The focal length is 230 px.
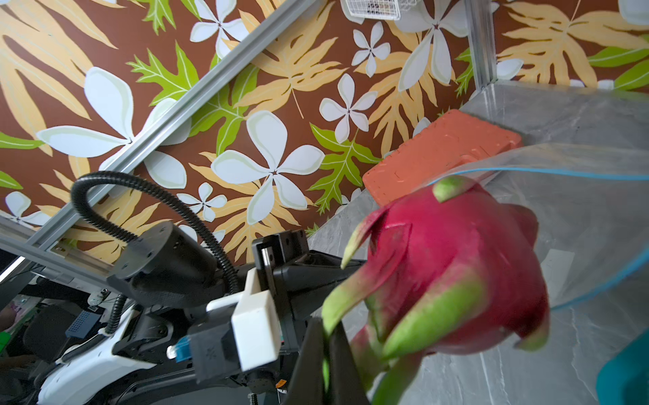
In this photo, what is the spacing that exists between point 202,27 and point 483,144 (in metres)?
0.54

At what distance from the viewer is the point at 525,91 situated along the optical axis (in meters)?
0.53

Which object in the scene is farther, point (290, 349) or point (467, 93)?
point (467, 93)

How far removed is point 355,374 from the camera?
2.56 inches

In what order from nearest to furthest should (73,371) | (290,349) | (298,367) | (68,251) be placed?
(298,367) < (290,349) < (73,371) < (68,251)

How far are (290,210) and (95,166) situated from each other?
0.41 metres

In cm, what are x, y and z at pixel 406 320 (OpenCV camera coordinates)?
(3.0, 3.9, 8.0)

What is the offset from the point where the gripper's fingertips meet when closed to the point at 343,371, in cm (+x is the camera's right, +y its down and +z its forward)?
(0.5, -0.5, -2.9)

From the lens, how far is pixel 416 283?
3.35 inches

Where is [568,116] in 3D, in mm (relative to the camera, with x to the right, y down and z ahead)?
(468, -153, 432)

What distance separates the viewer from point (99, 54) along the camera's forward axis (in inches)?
14.21

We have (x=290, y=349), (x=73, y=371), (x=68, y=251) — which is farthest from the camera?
(x=68, y=251)

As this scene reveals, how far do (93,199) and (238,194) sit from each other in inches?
10.28

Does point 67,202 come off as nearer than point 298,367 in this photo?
No

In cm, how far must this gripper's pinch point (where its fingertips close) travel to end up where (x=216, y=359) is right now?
7.5

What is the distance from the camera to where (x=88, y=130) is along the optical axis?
1.310 feet

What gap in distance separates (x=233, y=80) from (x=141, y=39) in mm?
146

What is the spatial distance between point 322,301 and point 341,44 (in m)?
0.48

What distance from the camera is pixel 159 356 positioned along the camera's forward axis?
0.822ft

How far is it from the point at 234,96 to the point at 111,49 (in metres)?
0.19

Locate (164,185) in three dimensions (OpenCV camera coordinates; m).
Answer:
(-0.341, -0.033, 0.489)

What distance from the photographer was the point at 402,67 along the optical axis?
555 mm

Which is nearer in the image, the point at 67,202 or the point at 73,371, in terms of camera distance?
the point at 73,371

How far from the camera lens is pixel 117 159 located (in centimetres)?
41.0

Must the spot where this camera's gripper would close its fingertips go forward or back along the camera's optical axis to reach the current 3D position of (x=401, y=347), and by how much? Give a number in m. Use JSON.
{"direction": "back", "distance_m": 0.018}

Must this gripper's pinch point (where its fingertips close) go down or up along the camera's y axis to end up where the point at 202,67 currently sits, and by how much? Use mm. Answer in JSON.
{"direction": "up", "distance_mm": 281}

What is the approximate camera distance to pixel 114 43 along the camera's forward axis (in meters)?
0.36
